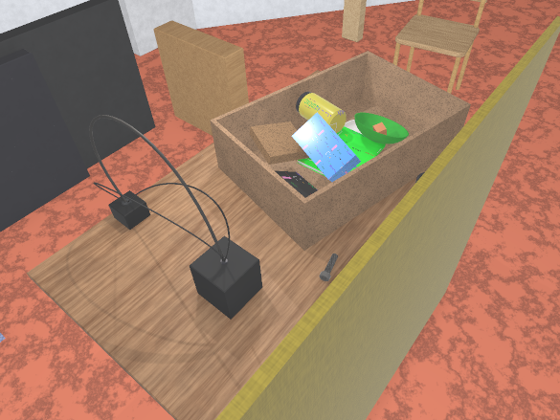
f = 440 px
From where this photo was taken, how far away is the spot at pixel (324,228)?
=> 108.5cm.
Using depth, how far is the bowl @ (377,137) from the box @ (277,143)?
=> 28.0cm.
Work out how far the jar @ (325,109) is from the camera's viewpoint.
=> 123.5cm.
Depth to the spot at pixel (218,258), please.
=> 94.0cm.
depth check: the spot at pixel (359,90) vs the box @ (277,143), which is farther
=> The spot at pixel (359,90).
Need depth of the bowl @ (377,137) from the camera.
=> 119.4cm.
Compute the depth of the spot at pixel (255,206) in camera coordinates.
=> 119.5cm.
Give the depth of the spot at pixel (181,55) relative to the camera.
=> 252.2cm.
